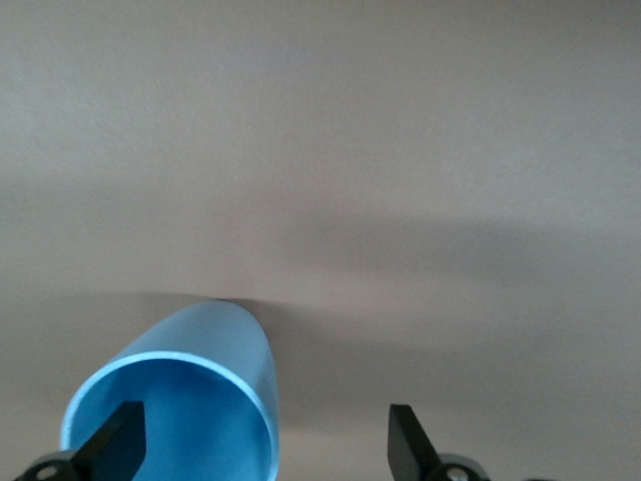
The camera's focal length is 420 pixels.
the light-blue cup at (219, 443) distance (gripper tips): 57 millimetres
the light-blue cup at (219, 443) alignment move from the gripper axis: 27 millimetres left, then 34 millimetres down
